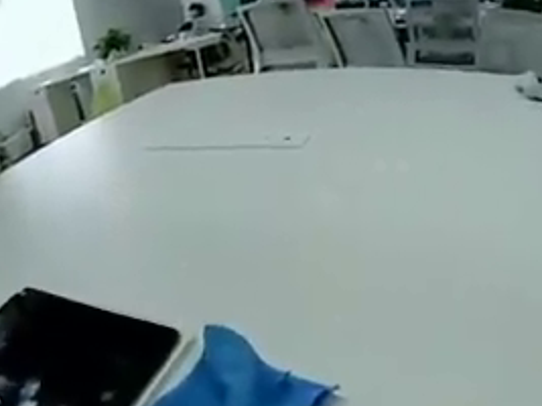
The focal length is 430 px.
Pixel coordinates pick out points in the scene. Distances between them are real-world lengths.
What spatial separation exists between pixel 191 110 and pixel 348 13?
4.050 ft

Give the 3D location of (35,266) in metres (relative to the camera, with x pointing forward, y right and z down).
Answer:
(0.430, -0.269, 0.063)

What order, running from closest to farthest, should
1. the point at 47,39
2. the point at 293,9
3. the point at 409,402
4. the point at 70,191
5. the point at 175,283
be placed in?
the point at 409,402 < the point at 175,283 < the point at 70,191 < the point at 293,9 < the point at 47,39

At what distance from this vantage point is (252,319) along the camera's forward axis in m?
0.298

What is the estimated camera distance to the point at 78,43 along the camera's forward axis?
4.800m

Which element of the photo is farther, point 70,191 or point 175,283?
point 70,191

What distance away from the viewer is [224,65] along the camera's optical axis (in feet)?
13.524

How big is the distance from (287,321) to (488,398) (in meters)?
0.146

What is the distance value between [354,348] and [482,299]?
10.5 centimetres

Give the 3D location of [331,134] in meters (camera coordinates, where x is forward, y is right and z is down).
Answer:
(0.638, 0.091, -0.104)

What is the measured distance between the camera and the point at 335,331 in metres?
0.274

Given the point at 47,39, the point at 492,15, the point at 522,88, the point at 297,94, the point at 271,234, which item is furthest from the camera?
the point at 47,39

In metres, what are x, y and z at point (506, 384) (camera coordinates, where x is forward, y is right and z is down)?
(0.207, 0.140, 0.102)

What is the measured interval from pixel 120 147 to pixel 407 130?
1.741 feet

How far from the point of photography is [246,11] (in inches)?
89.48

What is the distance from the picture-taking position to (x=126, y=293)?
35.2 cm

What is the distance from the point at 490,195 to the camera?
41.3 cm

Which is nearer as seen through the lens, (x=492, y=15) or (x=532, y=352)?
(x=532, y=352)

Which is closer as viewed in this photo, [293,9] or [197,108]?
[197,108]

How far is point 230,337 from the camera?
0.248m

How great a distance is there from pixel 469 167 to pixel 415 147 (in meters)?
0.093

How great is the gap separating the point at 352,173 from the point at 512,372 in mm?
320

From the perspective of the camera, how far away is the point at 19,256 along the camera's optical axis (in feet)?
1.515
